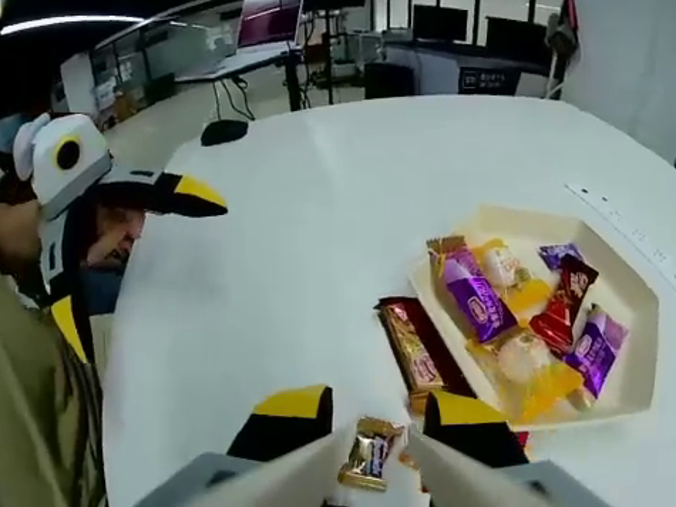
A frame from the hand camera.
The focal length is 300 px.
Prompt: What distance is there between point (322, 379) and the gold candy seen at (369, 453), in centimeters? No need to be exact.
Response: About 6 cm

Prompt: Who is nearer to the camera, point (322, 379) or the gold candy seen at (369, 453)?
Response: The gold candy seen at (369, 453)

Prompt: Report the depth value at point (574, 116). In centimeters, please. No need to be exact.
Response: About 60 cm

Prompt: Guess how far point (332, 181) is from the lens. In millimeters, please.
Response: About 359 mm

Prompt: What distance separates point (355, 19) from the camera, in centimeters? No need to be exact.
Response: About 395 cm

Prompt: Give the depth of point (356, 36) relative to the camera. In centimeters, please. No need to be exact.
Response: About 369 cm

